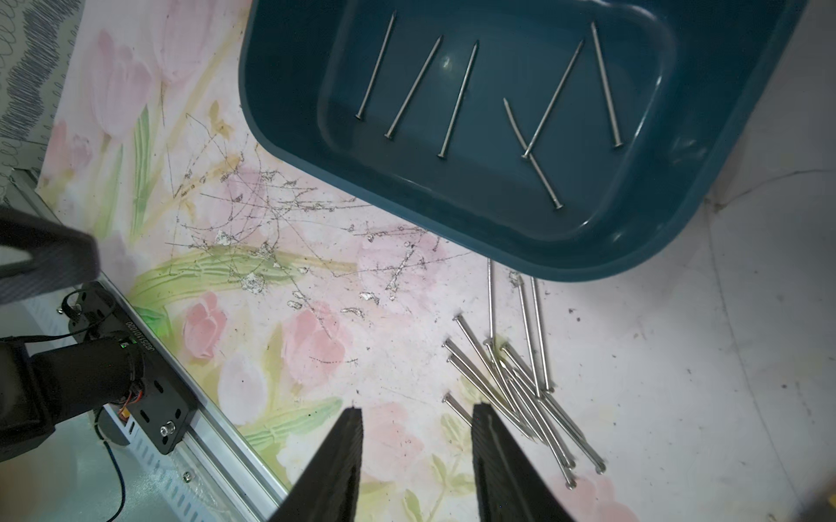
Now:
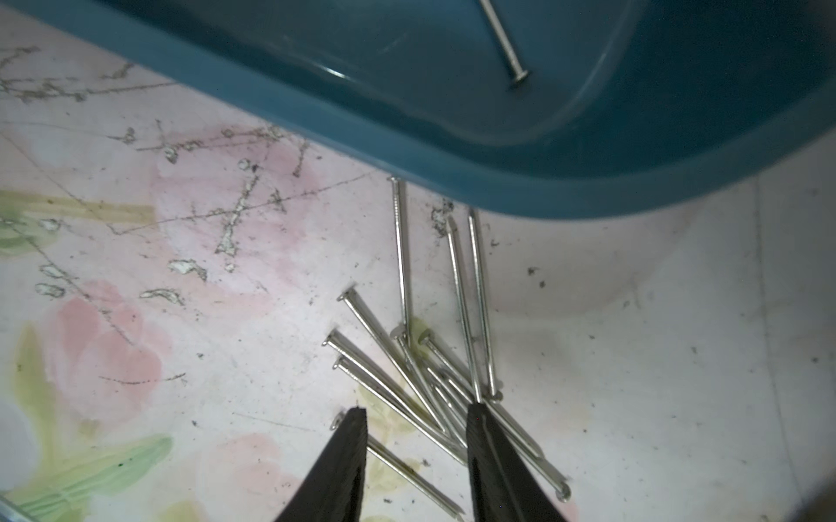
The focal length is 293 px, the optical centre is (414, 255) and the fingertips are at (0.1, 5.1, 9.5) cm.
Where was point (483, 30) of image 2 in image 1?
[538, 183]
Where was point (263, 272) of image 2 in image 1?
[410, 301]
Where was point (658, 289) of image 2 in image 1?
[656, 327]
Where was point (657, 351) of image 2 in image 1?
[661, 370]
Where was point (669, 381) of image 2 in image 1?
[673, 392]
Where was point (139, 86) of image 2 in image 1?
[360, 205]
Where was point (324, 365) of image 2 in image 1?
[440, 360]
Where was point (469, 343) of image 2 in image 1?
[531, 354]
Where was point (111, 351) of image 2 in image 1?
[319, 342]
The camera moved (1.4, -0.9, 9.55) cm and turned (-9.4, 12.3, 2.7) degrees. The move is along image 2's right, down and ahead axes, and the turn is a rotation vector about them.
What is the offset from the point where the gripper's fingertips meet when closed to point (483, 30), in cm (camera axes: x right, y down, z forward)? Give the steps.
Same point in image 1: (538, 183)
Lens distortion: small
Without the rotation = (538, 183) rotated by (9.4, -12.3, -2.7) degrees = (469, 131)
Disparity in y = 131 - 30 = 101 px
Pixels from centre = 131 - 255 = -124 px
Depth = (focal length · move down - pixels from centre · move ahead) / disparity = (293 · (-0.9) - (-124) · 9.55) / 101 = (-263.7 - (-1184.2)) / 101 = 920.5 / 101 = 9.1 cm
Right of the camera ≈ 2.2 cm
Down from the camera ≈ -6.5 cm
Offset = (right, down, depth) - fingertips = (2.2, -6.5, 9.1) - (0.1, 5.1, 9.5) = (2.1, -11.6, -0.4) cm
Would the fingertips close on that exact spot? no
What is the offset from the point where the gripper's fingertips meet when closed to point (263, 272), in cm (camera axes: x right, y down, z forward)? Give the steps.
Same point in image 1: (410, 301)
Lens distortion: small
Without the rotation = (410, 301) rotated by (9.4, -12.3, -2.7) degrees = (347, 255)
Disparity in x = 347 - 263 = 84 px
Pixels from centre = 347 - 414 = -67 px
Depth = (focal length · move right - pixels from centre · move ahead) / disparity = (293 · 1.4 - (-67) · 9.55) / 84 = (410.2 - (-639.85)) / 84 = 1050.05 / 84 = 12.5 cm
Right of the camera = (x - centre x) · depth / focal length = (263 - 414) · 12.5 / 293 = -6.4 cm
Down from the camera = (y - centre y) · depth / focal length = (272 - 255) · 12.5 / 293 = 0.7 cm
Offset = (right, down, depth) - fingertips = (-6.4, 0.7, 12.5) - (0.1, 5.1, 9.5) = (-6.5, -4.4, 3.0) cm
Would the fingertips close on that exact spot? no
